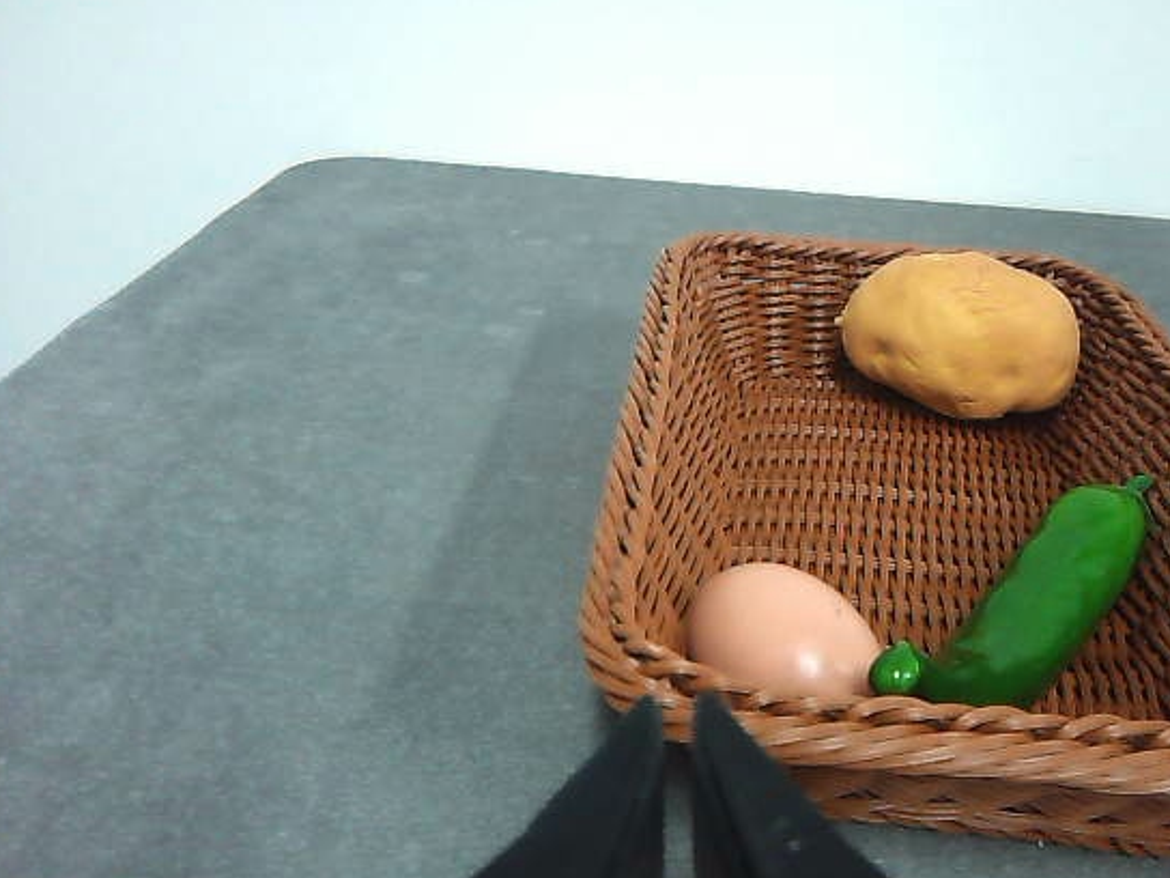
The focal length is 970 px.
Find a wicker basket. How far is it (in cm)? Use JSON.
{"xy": [685, 403], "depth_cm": 32.8}
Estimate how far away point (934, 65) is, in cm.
65.6
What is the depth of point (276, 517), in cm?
34.1
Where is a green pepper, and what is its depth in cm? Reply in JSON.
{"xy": [1039, 597], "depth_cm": 27.3}
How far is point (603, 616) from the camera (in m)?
0.22
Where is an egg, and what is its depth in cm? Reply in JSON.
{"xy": [781, 631], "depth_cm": 24.1}
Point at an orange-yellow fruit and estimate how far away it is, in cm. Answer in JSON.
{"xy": [962, 332], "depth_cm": 37.0}
